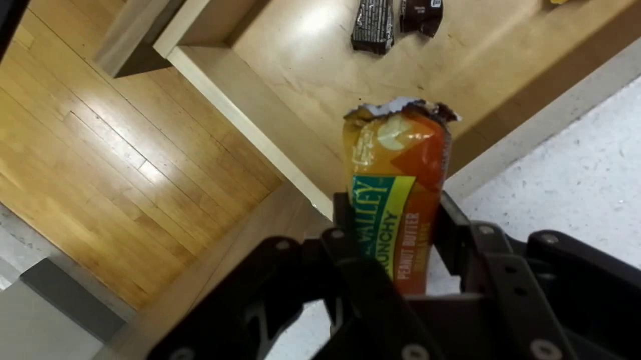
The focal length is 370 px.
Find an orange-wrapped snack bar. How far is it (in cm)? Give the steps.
Pixel: (395, 200)
Edge pixels: (348, 183), (438, 202)
Apparent span = √((438 - 348)² + (202 - 183)²) = 92 px
Actual span ≈ 3.7 cm
Depth = focal length · actual span / apparent span = 370 · 3.7 / 92 = 14.9 cm
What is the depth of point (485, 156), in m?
0.223
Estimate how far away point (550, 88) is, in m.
0.317
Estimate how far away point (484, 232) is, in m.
0.122
